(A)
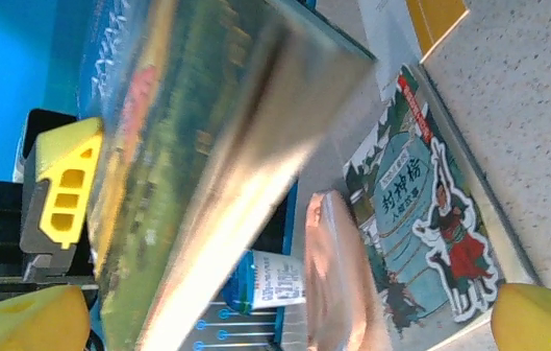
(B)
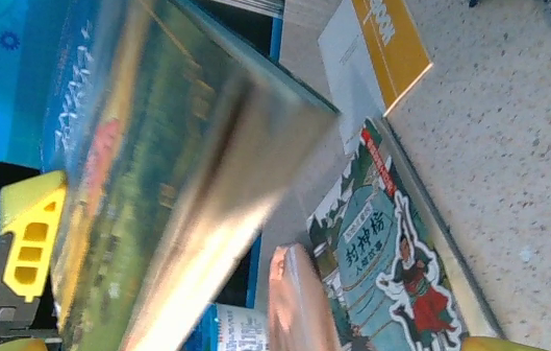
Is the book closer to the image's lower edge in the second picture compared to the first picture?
yes
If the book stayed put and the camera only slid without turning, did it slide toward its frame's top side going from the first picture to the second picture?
yes
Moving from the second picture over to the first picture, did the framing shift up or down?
down
